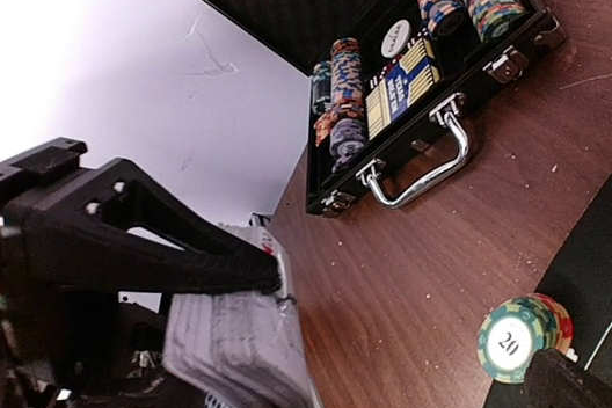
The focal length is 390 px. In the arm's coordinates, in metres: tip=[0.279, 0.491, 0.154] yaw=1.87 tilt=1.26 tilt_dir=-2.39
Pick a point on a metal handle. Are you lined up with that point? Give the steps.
Metal handle: pixel (446, 114)
Where the gripper would land if lowered vertically: (585, 369)
Error right in the picture ~ -0.041 m
Error up in the picture ~ 0.184 m
Picture right, in the arm's axes = (cos(yaw), sin(yaw)) = (cos(1.87), sin(1.87)) = (-0.295, 0.956)
Picture up, in the arm's axes = (-sin(yaw), cos(yaw)) = (-0.956, -0.295)
Move = error right * picture right + error up * picture up = -0.041 * (-0.295, 0.956) + 0.184 * (-0.956, -0.295) = (-0.164, -0.093) m
Target = tip + move = (0.279, 0.491) + (-0.164, -0.093) = (0.115, 0.398) m
Distance to move = sqrt((-0.164)**2 + (-0.093)**2) = 0.189 m
Lined up (within 0.02 m)? 0.189 >= 0.02, so no
